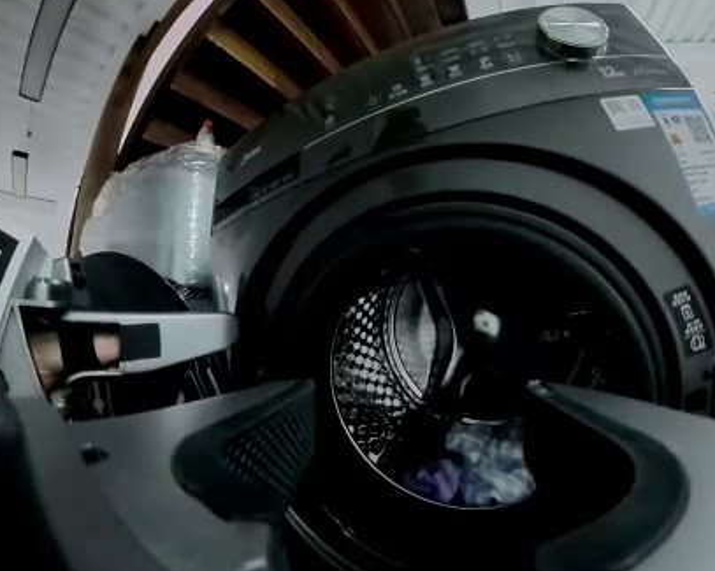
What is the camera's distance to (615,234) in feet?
0.418

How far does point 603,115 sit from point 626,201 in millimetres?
71

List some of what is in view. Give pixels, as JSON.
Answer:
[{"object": "drum", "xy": [376, 354]}]

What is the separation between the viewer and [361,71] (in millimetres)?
232

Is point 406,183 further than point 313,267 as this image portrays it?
No

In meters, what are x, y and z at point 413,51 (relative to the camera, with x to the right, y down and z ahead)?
(0.045, -0.230, 0.201)

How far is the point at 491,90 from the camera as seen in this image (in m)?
0.163

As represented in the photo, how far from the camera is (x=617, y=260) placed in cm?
12.9

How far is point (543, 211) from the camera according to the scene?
0.156 m

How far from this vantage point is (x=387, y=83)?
21.3 cm

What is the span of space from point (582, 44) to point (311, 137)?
0.273 meters

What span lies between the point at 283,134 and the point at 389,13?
1.662 metres

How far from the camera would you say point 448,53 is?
0.182 metres

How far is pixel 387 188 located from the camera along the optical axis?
21.9 centimetres

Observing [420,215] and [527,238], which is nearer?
[527,238]

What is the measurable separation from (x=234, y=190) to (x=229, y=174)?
3.9 cm

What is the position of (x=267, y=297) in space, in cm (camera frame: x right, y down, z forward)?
(-10.1, 1.4, 30.2)
